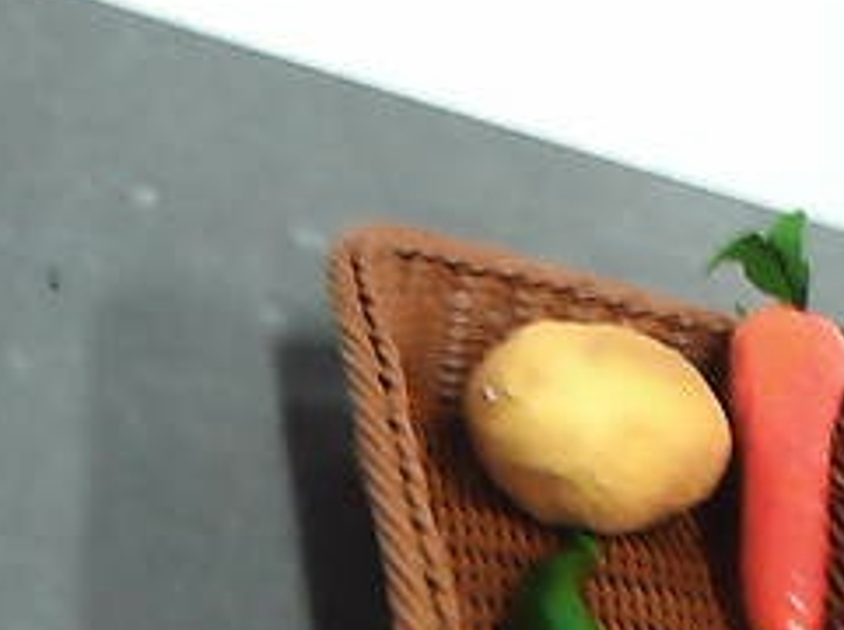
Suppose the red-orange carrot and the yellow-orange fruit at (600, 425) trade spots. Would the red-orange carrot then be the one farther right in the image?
no
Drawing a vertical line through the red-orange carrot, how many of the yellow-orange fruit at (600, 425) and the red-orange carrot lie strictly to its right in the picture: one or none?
none
